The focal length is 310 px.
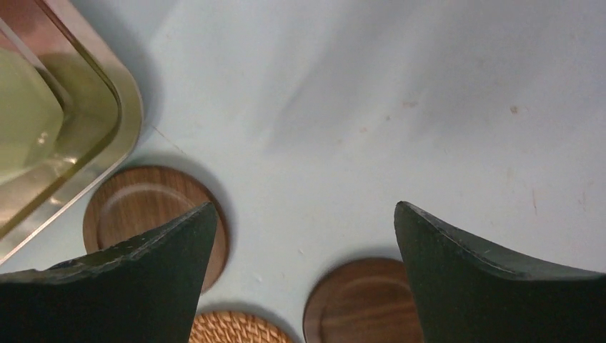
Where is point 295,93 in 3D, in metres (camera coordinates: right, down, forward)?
(-0.006, -0.044, 0.172)

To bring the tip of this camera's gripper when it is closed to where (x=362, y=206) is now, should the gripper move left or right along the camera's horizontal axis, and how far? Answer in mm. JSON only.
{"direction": "right", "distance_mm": 35}

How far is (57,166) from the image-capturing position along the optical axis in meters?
0.18

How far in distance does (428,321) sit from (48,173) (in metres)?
0.22

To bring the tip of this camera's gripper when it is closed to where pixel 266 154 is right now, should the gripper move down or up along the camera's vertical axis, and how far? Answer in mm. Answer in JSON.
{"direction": "up", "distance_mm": 28}

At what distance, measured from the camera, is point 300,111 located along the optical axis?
0.569 ft

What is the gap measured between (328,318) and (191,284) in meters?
0.11

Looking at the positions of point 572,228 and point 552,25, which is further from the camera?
point 572,228

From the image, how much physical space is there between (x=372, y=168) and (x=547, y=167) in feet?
0.33

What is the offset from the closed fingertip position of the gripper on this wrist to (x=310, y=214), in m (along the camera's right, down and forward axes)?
(0.004, 0.008, 0.036)

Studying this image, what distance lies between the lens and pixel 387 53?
6.55 inches

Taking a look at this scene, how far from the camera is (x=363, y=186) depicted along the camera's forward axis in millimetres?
181

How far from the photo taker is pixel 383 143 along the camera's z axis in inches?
6.93

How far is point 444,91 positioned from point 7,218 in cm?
27.0

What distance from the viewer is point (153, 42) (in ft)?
0.55

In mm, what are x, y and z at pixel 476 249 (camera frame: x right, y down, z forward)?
(48, 22, 86)

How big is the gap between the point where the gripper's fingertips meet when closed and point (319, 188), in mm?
34

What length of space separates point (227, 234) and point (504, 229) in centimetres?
16.8

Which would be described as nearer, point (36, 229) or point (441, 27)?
point (441, 27)

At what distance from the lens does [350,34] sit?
0.17 m

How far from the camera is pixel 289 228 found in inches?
7.37

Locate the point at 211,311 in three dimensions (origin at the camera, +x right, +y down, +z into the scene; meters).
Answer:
(-0.061, 0.090, 0.198)

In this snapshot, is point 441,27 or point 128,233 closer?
point 441,27

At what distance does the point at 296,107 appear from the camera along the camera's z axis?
6.82 inches

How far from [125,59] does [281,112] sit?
0.301 feet
